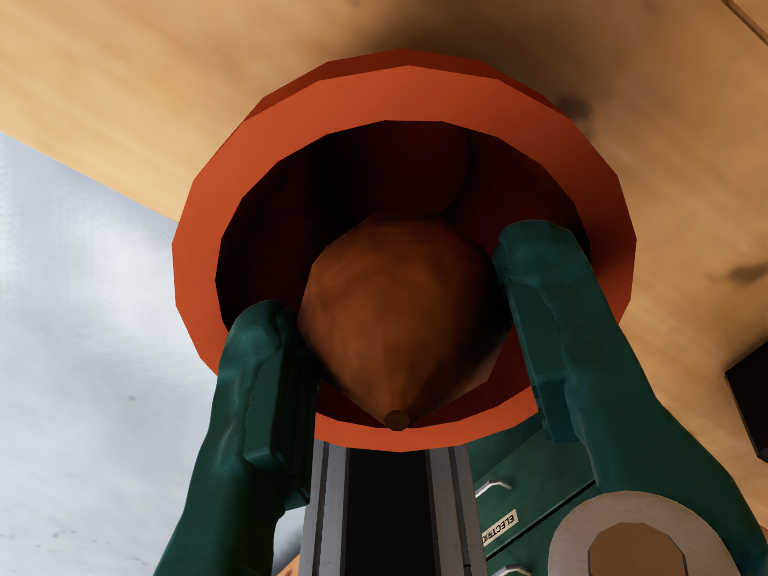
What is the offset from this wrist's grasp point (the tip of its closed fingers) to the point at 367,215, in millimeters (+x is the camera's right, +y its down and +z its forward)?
(-10, -29, 74)

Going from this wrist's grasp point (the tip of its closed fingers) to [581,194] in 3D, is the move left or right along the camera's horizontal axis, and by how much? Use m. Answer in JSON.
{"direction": "right", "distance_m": 0.034}

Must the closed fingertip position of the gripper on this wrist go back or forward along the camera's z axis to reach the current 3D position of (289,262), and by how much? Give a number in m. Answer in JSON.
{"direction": "forward", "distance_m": 0.037}

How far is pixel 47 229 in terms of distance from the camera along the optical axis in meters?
1.196

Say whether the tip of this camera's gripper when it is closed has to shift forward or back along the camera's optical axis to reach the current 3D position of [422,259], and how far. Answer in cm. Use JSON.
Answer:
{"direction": "back", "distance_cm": 1.9}

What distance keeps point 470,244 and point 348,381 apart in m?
0.037

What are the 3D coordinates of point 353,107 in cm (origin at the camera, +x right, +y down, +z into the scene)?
(-0.5, -3.1, 10.0)

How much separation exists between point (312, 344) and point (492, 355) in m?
0.036

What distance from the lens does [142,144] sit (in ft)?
0.613

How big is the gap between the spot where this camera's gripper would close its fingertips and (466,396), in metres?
0.039

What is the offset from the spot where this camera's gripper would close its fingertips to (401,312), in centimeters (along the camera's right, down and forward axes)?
(-0.1, 0.0, -2.5)

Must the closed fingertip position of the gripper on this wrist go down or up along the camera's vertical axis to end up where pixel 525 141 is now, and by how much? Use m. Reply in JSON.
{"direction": "up", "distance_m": 0.031}

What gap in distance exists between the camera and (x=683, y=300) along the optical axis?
0.741 feet

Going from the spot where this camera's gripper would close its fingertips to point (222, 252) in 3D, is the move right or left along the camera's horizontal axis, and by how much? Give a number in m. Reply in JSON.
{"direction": "left", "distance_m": 0.037}

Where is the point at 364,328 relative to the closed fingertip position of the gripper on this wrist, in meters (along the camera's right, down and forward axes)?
(-0.007, 0.003, -0.025)

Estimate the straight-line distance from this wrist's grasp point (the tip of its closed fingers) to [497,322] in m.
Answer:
0.022

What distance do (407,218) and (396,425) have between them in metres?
0.044

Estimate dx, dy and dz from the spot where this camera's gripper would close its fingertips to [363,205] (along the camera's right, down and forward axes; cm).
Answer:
(-1.1, -3.2, 7.2)

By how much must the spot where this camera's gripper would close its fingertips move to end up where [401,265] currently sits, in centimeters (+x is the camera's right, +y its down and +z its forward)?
(-0.1, -0.8, -2.0)

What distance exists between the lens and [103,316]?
1327 mm
